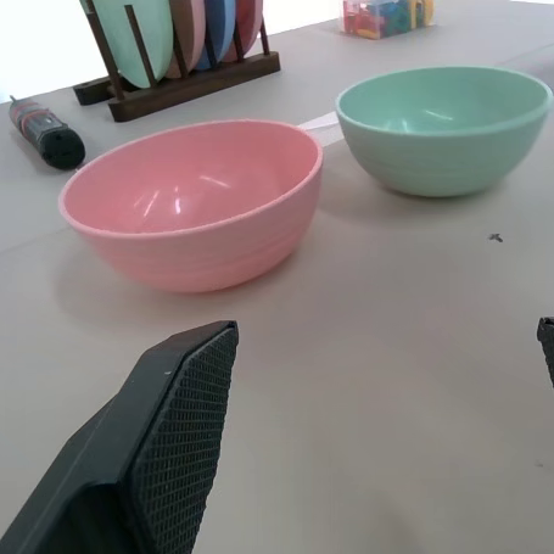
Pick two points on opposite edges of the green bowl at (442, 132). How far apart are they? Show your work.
Real size ≈ 11.5 cm
Edges: (343, 132), (538, 132)
Size in pixels = 538 − 343 = 195 px
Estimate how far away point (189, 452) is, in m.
0.073
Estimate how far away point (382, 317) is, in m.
0.234
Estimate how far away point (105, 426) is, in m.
0.063
